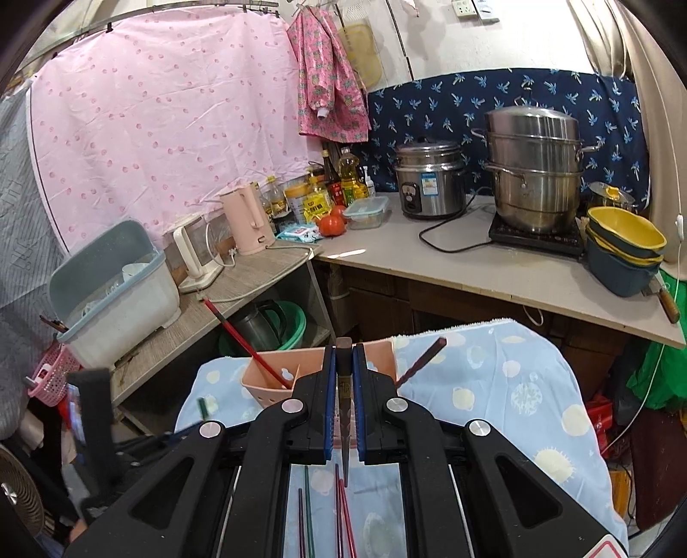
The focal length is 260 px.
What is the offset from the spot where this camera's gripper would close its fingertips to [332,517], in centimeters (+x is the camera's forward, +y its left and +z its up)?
(11.6, 1.8, -25.5)

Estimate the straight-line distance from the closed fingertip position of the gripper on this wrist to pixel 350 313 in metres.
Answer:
0.989

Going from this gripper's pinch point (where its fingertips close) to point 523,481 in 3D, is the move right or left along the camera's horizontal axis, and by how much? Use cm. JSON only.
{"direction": "right", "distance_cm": 4.3}

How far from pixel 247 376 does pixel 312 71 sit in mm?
1148

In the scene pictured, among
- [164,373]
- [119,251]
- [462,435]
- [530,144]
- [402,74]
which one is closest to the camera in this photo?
[462,435]

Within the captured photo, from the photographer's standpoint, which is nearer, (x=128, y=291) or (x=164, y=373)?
(x=128, y=291)

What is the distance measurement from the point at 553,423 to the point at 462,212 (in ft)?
2.533

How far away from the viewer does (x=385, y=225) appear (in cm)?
91.4

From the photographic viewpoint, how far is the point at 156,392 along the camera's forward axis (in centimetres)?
75.8

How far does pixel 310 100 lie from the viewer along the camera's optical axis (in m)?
0.899

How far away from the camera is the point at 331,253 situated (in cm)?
82.0

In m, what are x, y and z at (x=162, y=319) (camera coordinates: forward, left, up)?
(0.598, 0.499, -0.083)

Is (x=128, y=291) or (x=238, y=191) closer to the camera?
(x=128, y=291)

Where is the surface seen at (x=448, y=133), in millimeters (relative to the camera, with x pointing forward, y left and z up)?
(869, -406, 616)

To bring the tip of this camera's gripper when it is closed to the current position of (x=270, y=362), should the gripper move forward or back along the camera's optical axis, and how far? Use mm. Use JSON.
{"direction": "forward", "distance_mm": 215}

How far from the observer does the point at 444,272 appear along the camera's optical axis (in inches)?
23.40

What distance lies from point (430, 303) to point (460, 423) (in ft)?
1.568

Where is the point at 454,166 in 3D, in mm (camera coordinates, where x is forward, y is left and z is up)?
(741, -350, 394)

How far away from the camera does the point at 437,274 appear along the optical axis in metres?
0.594

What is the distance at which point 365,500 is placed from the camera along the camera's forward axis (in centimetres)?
25.9

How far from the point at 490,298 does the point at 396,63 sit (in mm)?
1085

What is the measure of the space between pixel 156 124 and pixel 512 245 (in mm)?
1187

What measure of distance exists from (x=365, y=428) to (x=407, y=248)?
2.310 feet

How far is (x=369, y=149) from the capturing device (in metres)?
1.174

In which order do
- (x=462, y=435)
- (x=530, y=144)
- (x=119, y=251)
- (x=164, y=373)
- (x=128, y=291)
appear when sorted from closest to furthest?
(x=462, y=435), (x=530, y=144), (x=128, y=291), (x=119, y=251), (x=164, y=373)

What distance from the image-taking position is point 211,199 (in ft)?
2.851

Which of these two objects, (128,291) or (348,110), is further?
(348,110)
